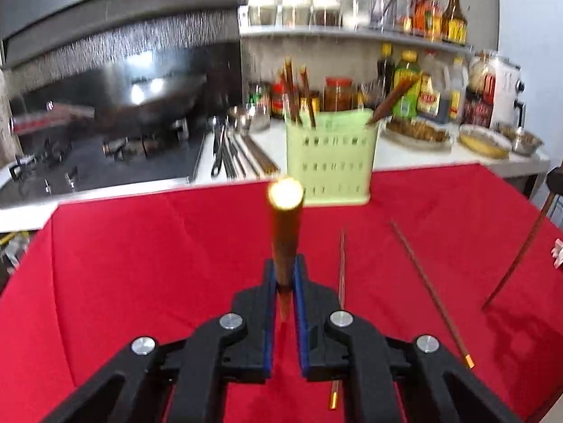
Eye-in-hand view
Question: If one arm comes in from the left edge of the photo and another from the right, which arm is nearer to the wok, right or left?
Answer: left

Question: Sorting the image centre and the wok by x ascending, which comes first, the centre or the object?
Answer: the object

